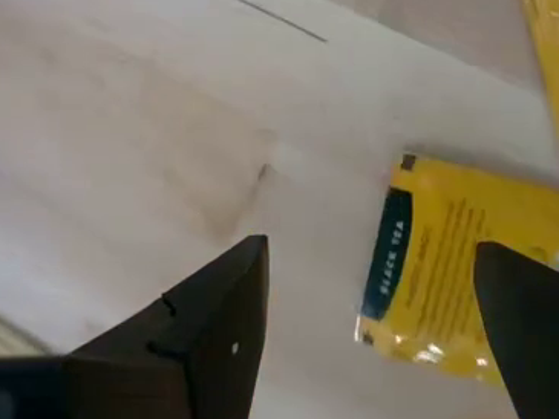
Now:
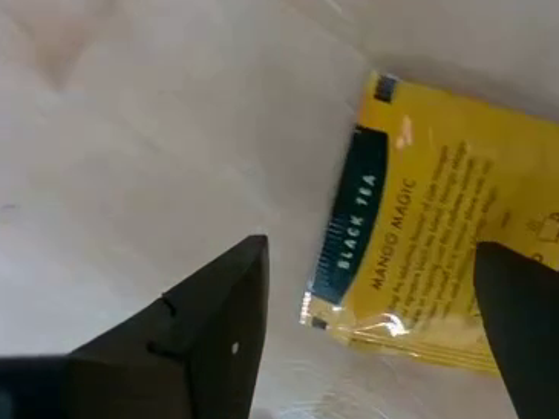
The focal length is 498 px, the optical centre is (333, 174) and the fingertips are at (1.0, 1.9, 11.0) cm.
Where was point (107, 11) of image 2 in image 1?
[253, 196]
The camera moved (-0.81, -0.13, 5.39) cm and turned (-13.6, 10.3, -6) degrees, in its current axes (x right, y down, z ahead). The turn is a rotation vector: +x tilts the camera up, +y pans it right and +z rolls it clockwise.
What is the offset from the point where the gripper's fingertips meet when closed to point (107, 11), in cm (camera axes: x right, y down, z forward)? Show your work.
In image 1: (253, 196)
Lens distortion: small
Without the rotation = (253, 196) rotated by (13.6, -10.3, 6) degrees = (159, 61)
Shift in x = 159 - 107 = 52 px
Pixels from centre = 159 - 333 = -174 px
Depth = (focal length × move right - pixels from centre × move ahead) / shift = (498 × (-0.81) - (-174) × 5.39) / 52 = (-403.38 - (-937.86)) / 52 = 534.48 / 52 = 10.3 cm
Right of the camera = (x - centre x) × depth / focal length = (107 - 333) × 10.3 / 498 = -4.7 cm
Down from the camera = (y - centre y) × depth / focal length = (11 - 174) × 10.3 / 498 = -3.4 cm
Offset = (right, down, depth) - fingertips = (-4.7, -3.4, 10.3) - (1.0, 1.9, 11.0) = (-5.7, -5.3, -0.7) cm
Between the fingers? no
